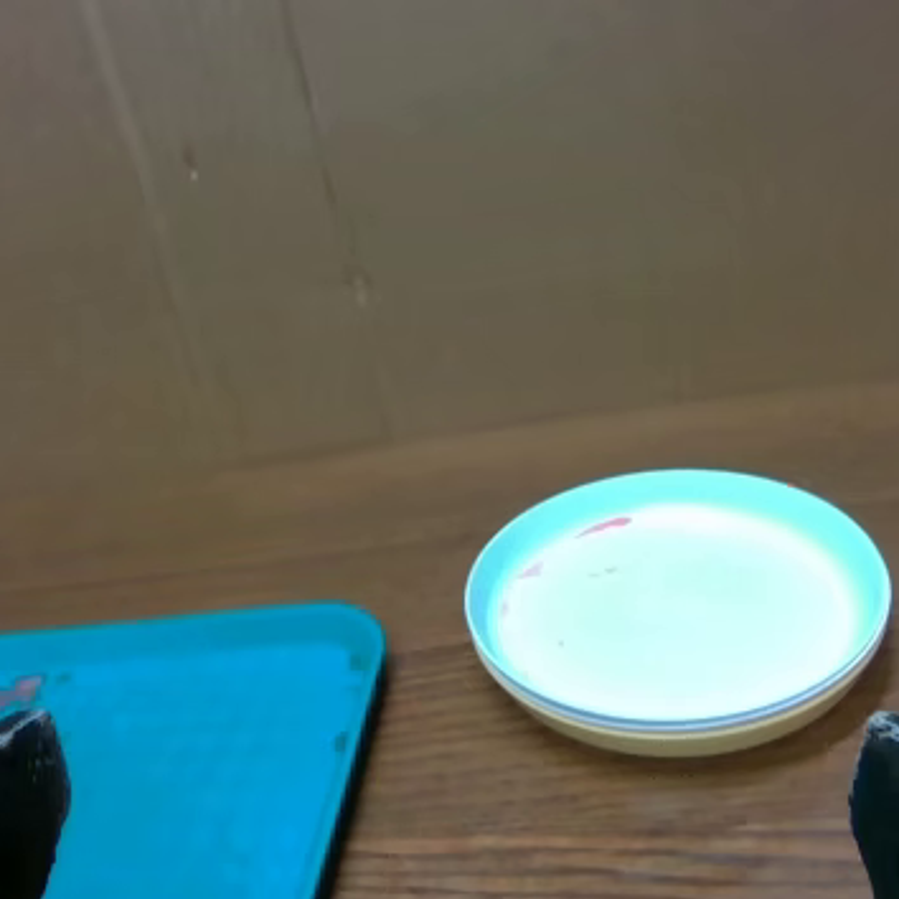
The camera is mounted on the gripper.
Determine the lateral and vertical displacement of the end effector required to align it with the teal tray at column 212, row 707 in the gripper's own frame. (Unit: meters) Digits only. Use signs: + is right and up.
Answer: -0.120, -0.208
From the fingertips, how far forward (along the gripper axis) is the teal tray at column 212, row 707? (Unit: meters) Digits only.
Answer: 0.241
